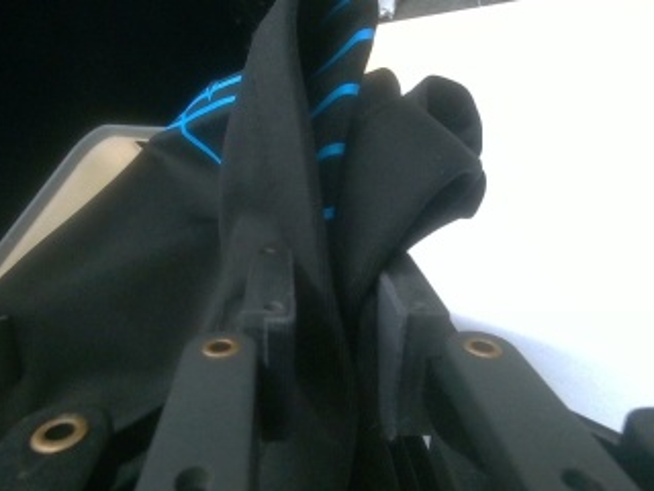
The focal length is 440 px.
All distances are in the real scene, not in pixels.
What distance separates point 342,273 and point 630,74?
27.8cm

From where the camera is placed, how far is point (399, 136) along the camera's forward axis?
9.6cm

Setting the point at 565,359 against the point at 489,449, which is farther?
the point at 565,359

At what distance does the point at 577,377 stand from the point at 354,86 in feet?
0.577

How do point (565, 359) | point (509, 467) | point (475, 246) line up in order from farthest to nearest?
point (475, 246) → point (565, 359) → point (509, 467)

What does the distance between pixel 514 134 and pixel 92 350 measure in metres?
0.271

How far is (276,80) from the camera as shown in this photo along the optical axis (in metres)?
0.100

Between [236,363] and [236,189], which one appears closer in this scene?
[236,363]

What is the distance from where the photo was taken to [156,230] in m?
0.154

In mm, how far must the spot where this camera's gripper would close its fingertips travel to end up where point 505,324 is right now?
154

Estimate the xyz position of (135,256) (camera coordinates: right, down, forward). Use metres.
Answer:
(-0.065, 0.004, 0.146)

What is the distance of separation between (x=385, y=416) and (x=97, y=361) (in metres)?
0.095

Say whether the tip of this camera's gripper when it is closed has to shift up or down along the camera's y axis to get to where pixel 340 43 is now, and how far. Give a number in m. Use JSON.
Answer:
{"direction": "up", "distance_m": 0.059}

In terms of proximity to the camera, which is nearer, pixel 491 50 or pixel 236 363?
pixel 236 363

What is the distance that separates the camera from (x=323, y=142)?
0.102m

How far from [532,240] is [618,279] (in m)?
0.043

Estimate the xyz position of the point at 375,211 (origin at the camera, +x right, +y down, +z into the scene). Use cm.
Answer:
(1.0, -0.7, 9.1)

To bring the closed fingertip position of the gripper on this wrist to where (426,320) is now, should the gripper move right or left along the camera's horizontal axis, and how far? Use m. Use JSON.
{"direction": "right", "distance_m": 0.018}

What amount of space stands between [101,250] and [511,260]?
0.205 m

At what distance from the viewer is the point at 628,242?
0.750ft

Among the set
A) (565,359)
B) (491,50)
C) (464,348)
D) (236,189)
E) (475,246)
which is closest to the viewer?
(464,348)

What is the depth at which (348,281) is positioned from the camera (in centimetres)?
8.9

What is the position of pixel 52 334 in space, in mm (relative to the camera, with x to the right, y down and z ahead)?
(-86, 28, 131)

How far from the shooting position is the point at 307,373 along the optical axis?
8.8cm

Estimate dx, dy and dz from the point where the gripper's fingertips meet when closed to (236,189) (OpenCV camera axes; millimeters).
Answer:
(-22, -23, 0)

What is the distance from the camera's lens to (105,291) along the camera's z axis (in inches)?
5.38

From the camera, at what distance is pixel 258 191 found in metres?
0.103
